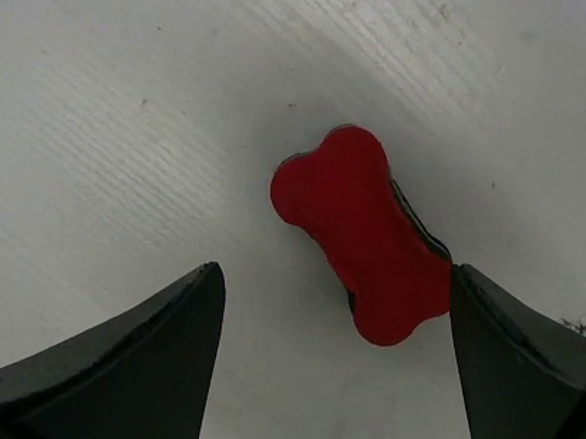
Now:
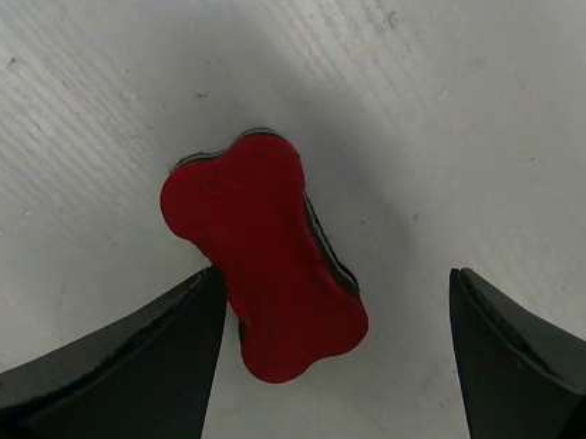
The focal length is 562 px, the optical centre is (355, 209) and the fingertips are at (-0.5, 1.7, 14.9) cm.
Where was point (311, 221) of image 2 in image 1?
[398, 199]
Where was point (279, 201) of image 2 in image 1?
[368, 181]
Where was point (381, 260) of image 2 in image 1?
[469, 227]
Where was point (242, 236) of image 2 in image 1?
[341, 216]
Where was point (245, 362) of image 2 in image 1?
[358, 329]
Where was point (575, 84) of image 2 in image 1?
out of view
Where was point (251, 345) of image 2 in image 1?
[360, 313]
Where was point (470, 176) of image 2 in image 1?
[538, 141]
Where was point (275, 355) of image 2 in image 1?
[382, 320]
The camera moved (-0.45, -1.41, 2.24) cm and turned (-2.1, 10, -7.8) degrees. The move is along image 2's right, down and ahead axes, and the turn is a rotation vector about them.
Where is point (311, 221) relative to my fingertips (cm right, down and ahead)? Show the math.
Match in image 1: (398, 199)
Lens distortion: small
Without the rotation = (398, 199) rotated by (2.1, -10, 7.8) degrees = (302, 178)
Disparity in y = 178 - 221 = -43 px
Pixels from centre = 178 - 209 = -31 px
Depth = (focal length · move down - pixels from centre · move ahead) / disparity = (562 · (-1.41) - (-31) · 2.24) / (-43) = (-792.42 - (-69.44)) / (-43) = -722.98 / (-43) = 16.8 cm
Right of the camera = (x - centre x) · depth / focal length = (311 - 355) · 16.8 / 562 = -1.3 cm
Down from the camera = (y - centre y) · depth / focal length = (221 - 209) · 16.8 / 562 = 0.4 cm
From the fingertips = (right, down, depth) - fingertips = (-1.3, 0.4, 16.8) - (-0.5, 1.7, 14.9) = (-0.8, -1.3, 1.9) cm
Is that point where the fingertips would close? no
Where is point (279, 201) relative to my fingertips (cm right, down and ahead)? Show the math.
Match in image 1: (368, 181)
Lens distortion: small
Without the rotation = (368, 181) rotated by (2.1, -10, 7.8) degrees = (275, 155)
Disparity in y = 155 - 201 = -46 px
Pixels from centre = 155 - 209 = -54 px
Depth = (focal length · move down - pixels from centre · move ahead) / disparity = (562 · (-1.41) - (-54) · 2.24) / (-46) = (-792.42 - (-120.96)) / (-46) = -671.46 / (-46) = 14.6 cm
Right of the camera = (x - centre x) · depth / focal length = (279 - 355) · 14.6 / 562 = -2.0 cm
Down from the camera = (y - centre y) · depth / focal length = (201 - 209) · 14.6 / 562 = -0.2 cm
From the fingertips = (right, down, depth) - fingertips = (-2.0, -0.2, 14.6) - (-0.5, 1.7, 14.9) = (-1.5, -1.9, -0.3) cm
Is that point where the fingertips would close? maybe
